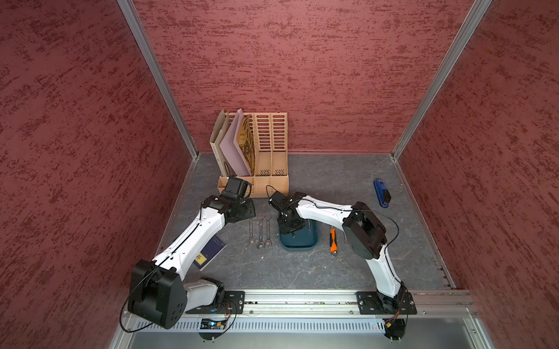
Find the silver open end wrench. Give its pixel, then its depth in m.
(268, 242), 0.897 m
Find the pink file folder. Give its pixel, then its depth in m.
(231, 151), 0.934 m
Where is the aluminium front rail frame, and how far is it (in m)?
(266, 311), 0.746 m
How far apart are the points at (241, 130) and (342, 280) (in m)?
0.748
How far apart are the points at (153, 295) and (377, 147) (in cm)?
120.9
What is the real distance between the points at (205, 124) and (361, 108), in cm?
80.7
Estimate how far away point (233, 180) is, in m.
0.656
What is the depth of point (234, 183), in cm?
65.3
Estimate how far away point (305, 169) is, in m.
1.162
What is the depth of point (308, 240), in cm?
90.2
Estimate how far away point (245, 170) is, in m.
0.989
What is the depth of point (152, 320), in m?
0.413
